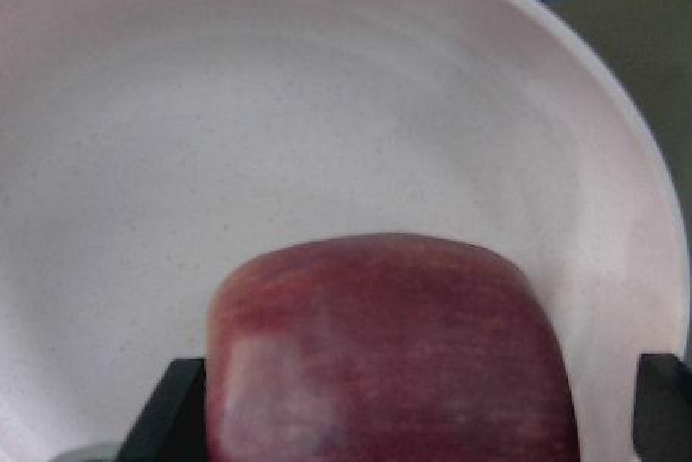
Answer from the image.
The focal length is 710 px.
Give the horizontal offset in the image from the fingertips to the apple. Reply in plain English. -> Looks like 0.3 inches left.
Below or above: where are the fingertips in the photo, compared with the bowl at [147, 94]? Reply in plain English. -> In the photo, the fingertips are below the bowl at [147, 94].
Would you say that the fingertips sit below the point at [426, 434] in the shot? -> No.
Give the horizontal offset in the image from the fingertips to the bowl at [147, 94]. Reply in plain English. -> Looks like 2.4 inches left.
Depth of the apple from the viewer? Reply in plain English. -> I'd estimate 4.5 inches.
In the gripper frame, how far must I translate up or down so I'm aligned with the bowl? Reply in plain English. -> Moving 2.4 inches up aligns it.
